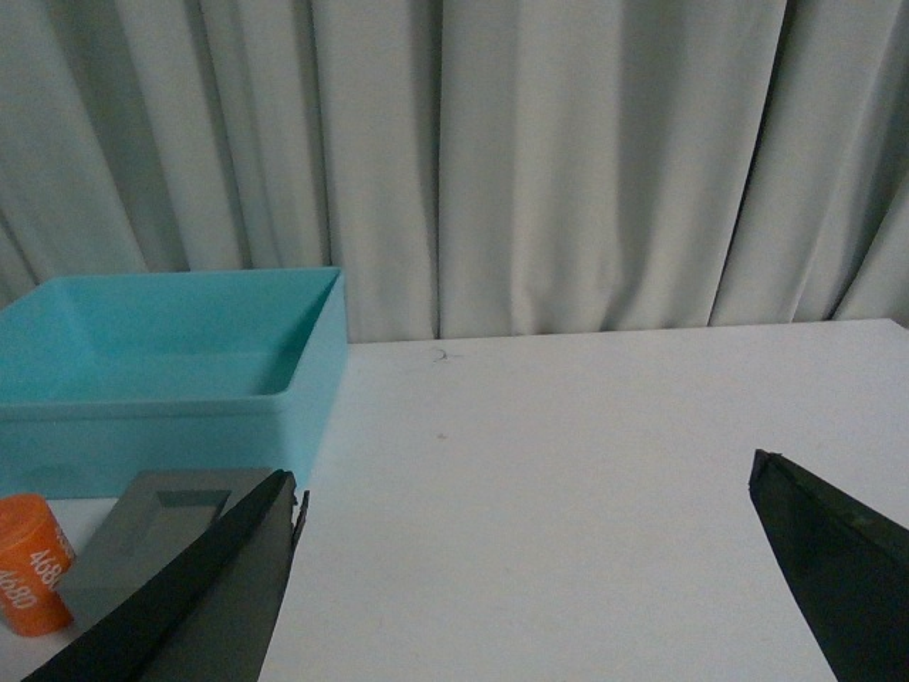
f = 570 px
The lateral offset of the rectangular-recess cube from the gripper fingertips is 196 mm left.
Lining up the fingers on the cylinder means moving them 264 mm left and 208 mm down.
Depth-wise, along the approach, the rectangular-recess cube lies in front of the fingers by 164 mm.
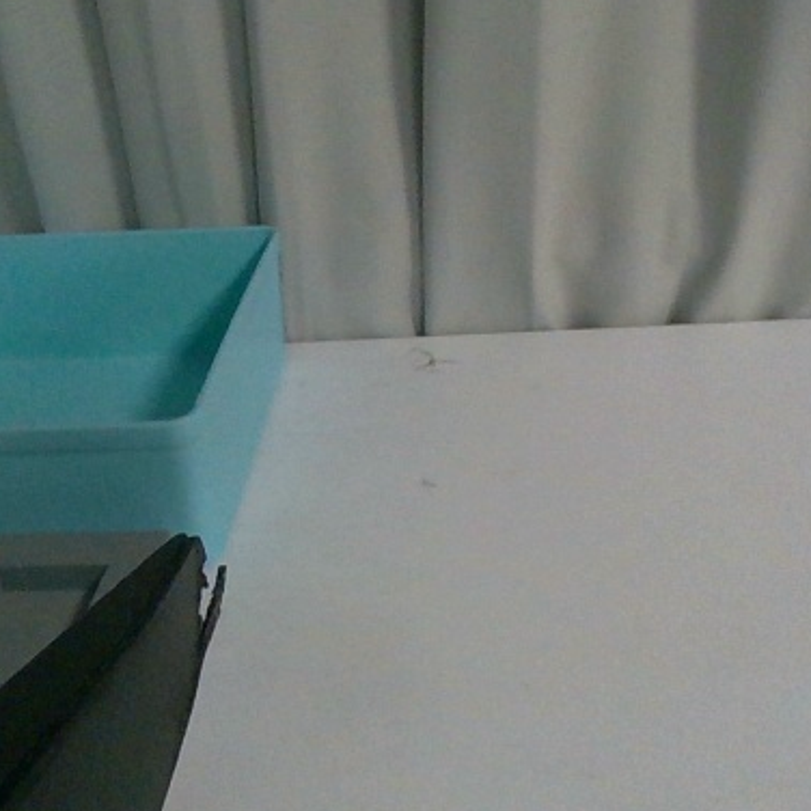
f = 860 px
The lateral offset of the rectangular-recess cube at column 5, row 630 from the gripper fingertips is 187 mm left.
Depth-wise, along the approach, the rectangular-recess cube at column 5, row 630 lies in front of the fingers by 164 mm.
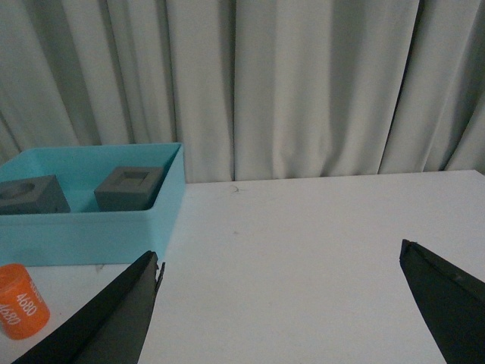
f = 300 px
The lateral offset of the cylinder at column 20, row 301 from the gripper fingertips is 261 mm left.
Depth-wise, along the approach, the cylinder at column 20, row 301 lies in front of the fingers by 152 mm.
